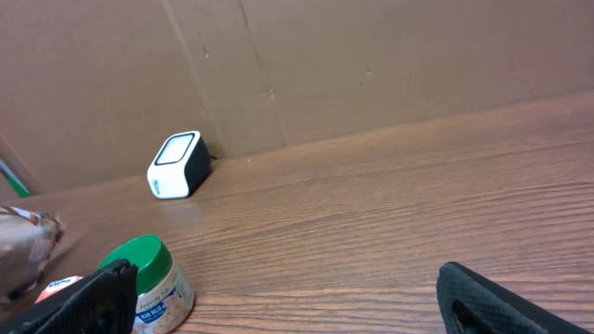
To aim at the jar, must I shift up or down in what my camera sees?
down
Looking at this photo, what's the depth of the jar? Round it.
around 29cm
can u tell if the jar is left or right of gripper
left
